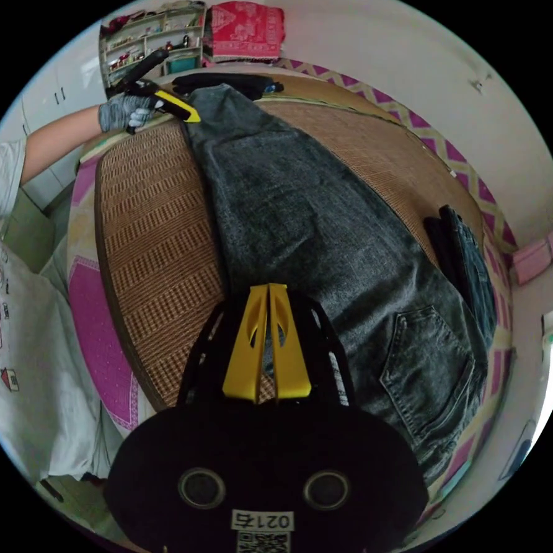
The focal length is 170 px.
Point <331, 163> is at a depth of forty centimetres.
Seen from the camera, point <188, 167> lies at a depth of thirty-two centimetres.
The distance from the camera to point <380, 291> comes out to twenty-seven centimetres.
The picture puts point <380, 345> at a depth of twenty-four centimetres.
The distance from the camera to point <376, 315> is twenty-five centimetres.
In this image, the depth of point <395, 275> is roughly twenty-nine centimetres.
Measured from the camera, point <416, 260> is thirty-two centimetres away.
